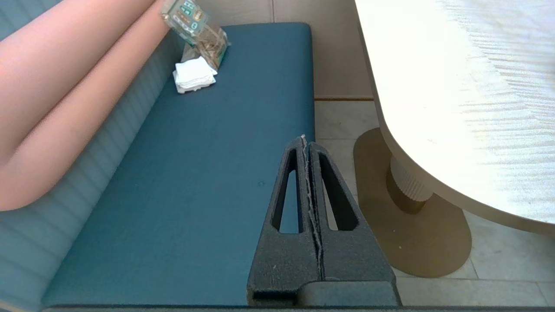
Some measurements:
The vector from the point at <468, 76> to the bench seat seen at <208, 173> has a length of 56 centimeters.
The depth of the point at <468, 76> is 42 centimeters.
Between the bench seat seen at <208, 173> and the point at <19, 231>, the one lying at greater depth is the bench seat seen at <208, 173>.
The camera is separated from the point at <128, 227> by 61 centimeters.
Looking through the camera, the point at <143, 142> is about 79 centimeters away.
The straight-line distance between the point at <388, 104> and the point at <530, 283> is 102 centimeters.
